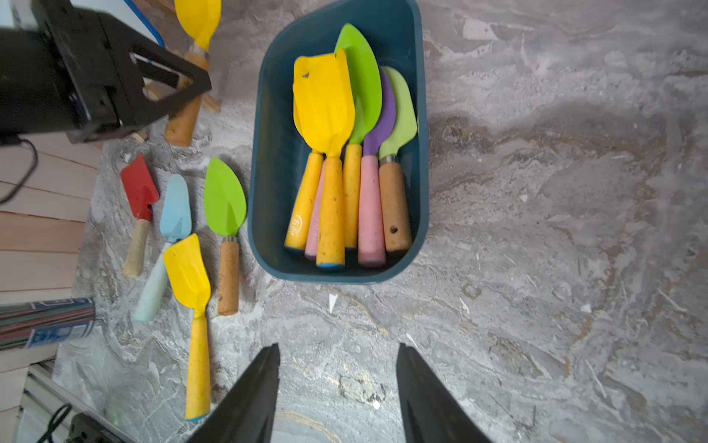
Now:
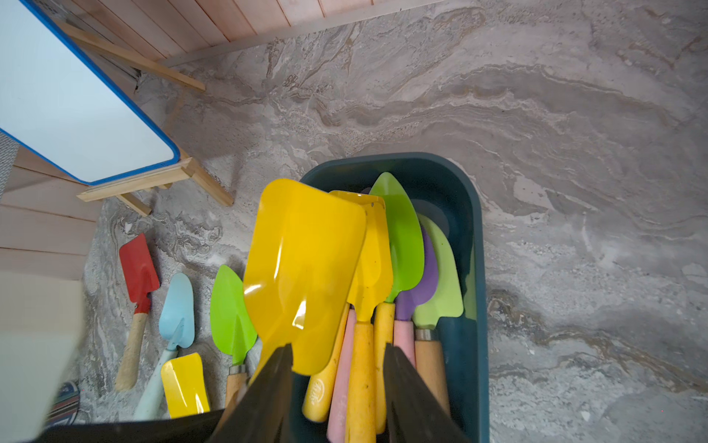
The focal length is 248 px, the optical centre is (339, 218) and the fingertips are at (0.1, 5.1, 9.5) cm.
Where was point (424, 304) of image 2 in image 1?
[387, 140]
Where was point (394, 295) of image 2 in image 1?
[360, 137]
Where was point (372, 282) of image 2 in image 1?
[340, 129]
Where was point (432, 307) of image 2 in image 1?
[393, 140]
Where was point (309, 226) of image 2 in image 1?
out of view
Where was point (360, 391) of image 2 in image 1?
[329, 204]
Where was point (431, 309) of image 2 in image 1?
[392, 142]
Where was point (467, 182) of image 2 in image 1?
[415, 15]
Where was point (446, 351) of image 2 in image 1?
[407, 174]
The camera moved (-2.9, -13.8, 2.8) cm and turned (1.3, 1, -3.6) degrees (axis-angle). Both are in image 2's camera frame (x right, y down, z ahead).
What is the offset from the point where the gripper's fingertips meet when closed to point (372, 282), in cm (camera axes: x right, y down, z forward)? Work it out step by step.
Match in image 1: (340, 129)
Lens distortion: small
Without the rotation = (340, 129) rotated by (-1.3, -1, 3.6) degrees = (341, 135)
Disparity in y = 135 - 282 = -147 px
Pixels from centre = 135 - 218 = -83 px
Depth = (focal length * move down - pixels from centre * move ahead) / disparity = (248 * (-13.8) - (-83) * 2.8) / (-147) = (-3422.4 - (-232.4)) / (-147) = -3190 / (-147) = 21.7 cm
Right of the camera ≈ 2.8 cm
Down from the camera ≈ 5.2 cm
From the fingertips = (right, down, depth) - fingertips = (2.8, 5.2, 21.7) - (0.1, 5.1, 9.5) = (2.7, 0.1, 12.2) cm
Between the fingers? no
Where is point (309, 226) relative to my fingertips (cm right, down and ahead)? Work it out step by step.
Match in image 1: out of view, so can't triangulate
Depth by eye ≈ 13.0 cm
Right of the camera = (x - centre x) * depth / focal length = (309 - 339) * 13.0 / 248 = -1.6 cm
Down from the camera = (y - centre y) * depth / focal length = (226 - 218) * 13.0 / 248 = 0.4 cm
From the fingertips = (right, down, depth) - fingertips = (-1.6, 0.4, 13.0) - (0.1, 5.1, 9.5) = (-1.7, -4.7, 3.5) cm
Between the fingers? no
